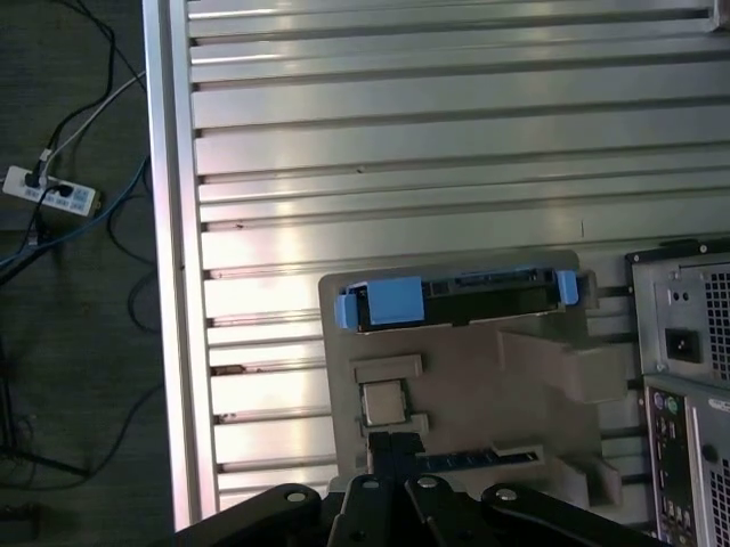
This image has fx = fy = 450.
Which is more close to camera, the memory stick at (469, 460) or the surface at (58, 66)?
the memory stick at (469, 460)
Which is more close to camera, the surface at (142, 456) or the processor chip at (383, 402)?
the processor chip at (383, 402)
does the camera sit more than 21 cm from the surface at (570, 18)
yep
